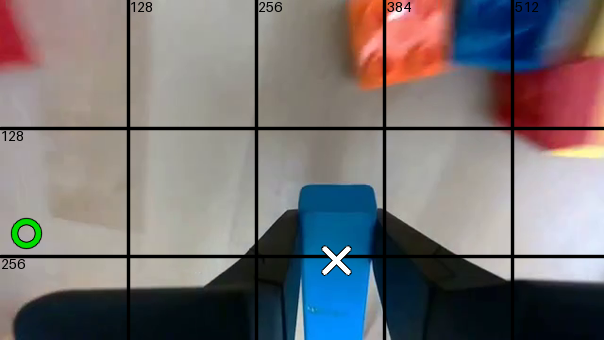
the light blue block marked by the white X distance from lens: 10 cm
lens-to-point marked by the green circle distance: 17 cm
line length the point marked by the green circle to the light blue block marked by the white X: 18 cm
